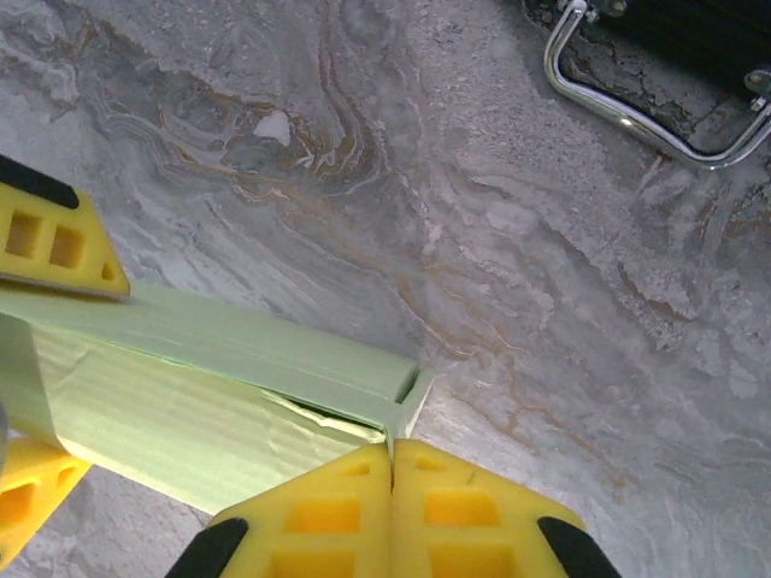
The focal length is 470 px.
To line the gripper up with the metal handle at pixel (600, 102), it should move 0.102 metres to the right and 0.057 metres up.
In the pointing direction, the distance still to close between the jaws and the metal handle at pixel (600, 102) is 0.172 metres.
